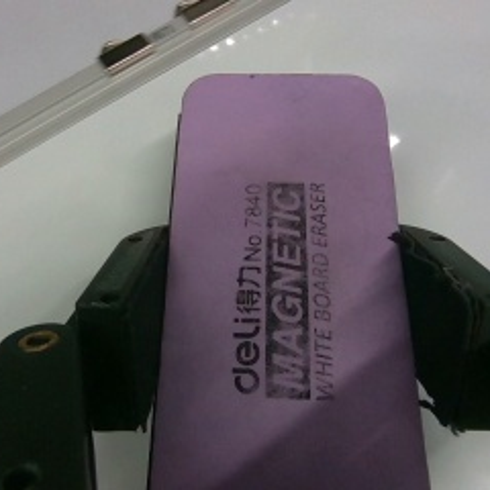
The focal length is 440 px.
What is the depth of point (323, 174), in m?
0.093
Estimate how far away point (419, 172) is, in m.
0.133
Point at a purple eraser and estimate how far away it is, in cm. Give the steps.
Pixel: (288, 407)
Opposite edges: (168, 282), (401, 282)
Apparent size = 401 - 168 = 233 px
Real size ≈ 4.4 cm
Depth = focal length × real size / apparent size = 440 × 4.4 / 233 = 8.3 cm
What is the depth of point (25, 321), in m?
0.124
